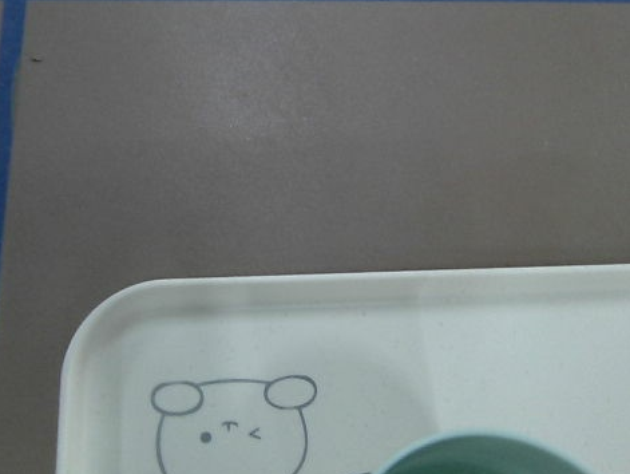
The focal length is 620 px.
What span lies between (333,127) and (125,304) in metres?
0.118

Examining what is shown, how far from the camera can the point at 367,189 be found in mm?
267

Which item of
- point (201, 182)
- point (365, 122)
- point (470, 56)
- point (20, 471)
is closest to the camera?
point (20, 471)

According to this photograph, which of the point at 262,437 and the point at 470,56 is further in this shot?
the point at 470,56

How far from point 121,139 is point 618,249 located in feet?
0.717

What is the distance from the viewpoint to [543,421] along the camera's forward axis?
0.241 meters

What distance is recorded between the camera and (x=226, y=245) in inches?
9.79

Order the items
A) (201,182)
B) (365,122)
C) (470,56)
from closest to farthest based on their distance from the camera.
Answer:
(201,182), (365,122), (470,56)

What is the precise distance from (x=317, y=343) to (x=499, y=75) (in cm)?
15.7

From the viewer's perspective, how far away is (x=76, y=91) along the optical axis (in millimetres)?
261

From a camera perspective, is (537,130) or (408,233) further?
(537,130)

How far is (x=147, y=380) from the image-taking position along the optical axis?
0.222 metres

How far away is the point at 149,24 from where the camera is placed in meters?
0.278

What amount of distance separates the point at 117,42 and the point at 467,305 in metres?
0.190

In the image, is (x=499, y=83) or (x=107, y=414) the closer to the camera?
(x=107, y=414)

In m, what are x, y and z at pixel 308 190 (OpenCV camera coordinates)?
(-0.003, -0.020, 0.262)

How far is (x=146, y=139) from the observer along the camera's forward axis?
0.259 m

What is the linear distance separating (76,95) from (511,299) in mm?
201

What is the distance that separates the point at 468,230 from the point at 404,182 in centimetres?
3.4

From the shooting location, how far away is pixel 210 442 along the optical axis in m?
0.219

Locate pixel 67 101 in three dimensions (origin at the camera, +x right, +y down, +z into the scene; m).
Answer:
(-0.106, -0.058, 0.259)

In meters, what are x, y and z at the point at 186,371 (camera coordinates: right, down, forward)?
(-0.048, 0.050, 0.226)

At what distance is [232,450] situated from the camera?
0.719 ft
